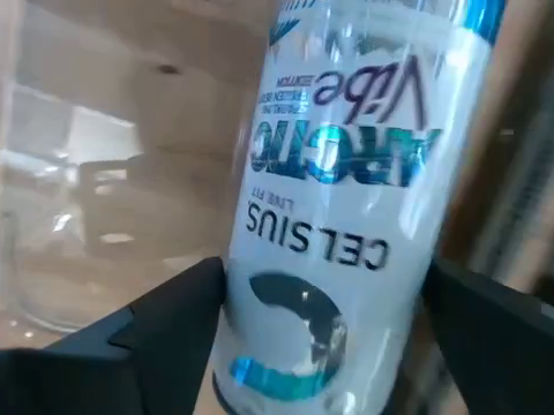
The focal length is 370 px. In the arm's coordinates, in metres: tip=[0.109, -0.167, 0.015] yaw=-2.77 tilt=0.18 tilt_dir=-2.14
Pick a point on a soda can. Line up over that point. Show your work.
Soda can: at (341, 231)
Spot straight below the gripper: (325, 270)
Error right in the picture ≈ -0.004 m
Error up in the picture ≈ 0.021 m
Picture right, in the arm's axes = (cos(yaw), sin(yaw)) = (cos(-2.77), sin(-2.77)) = (-0.932, -0.363)
Picture up, in the arm's axes = (-sin(yaw), cos(yaw)) = (0.363, -0.932)
Move = error right × picture right + error up × picture up = -0.004 × (-0.932, -0.363) + 0.021 × (0.363, -0.932) = (0.011, -0.018) m
New position = tip + move = (0.109, -0.167) + (0.011, -0.018) = (0.120, -0.185) m
Length of the move = √(0.011² + (-0.018)²) = 0.021 m
Lined up already (within 0.02 m)? 0.021 ≥ 0.02, so no
